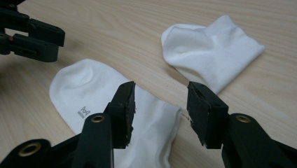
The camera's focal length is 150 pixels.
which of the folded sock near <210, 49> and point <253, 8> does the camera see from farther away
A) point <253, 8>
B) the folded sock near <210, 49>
A
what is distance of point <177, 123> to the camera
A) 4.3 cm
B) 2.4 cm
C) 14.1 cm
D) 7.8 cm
C
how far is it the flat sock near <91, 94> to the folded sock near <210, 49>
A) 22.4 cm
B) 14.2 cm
B
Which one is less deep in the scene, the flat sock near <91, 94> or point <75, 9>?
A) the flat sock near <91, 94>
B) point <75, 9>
A
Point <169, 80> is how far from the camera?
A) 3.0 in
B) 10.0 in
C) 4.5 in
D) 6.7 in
D
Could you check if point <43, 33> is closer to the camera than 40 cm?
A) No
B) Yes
B
